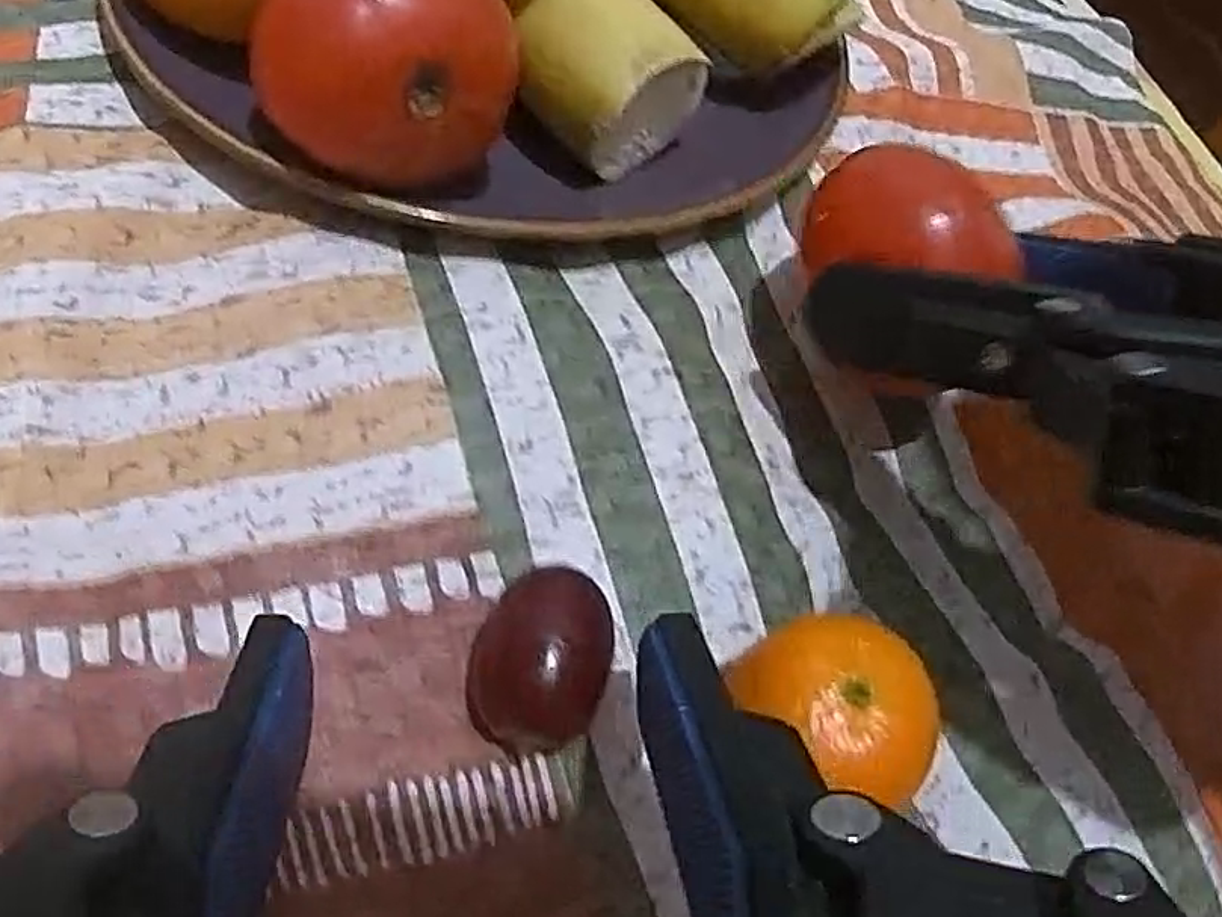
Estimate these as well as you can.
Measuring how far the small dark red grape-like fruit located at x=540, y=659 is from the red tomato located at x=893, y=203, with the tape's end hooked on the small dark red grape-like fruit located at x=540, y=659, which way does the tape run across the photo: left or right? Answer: right
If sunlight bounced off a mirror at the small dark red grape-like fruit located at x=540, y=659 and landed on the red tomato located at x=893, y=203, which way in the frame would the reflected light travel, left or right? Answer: right
